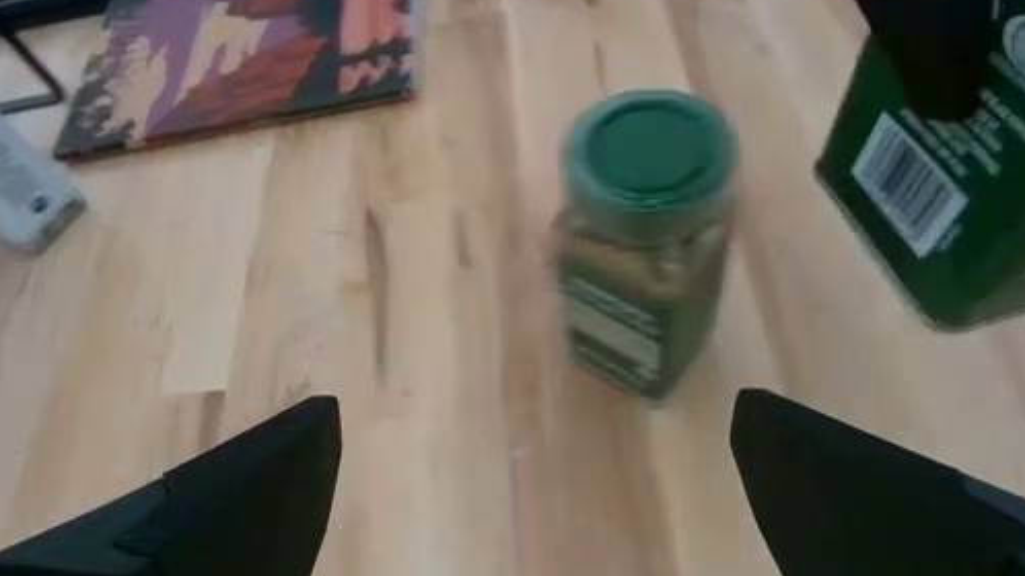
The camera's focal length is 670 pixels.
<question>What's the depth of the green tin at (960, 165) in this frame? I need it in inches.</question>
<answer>5.0 inches</answer>
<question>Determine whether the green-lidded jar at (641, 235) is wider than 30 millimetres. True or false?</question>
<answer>true</answer>
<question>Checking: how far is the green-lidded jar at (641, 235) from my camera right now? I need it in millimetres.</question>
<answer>179 millimetres</answer>
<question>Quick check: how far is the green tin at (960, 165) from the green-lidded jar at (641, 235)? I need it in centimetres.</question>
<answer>7.2 centimetres</answer>
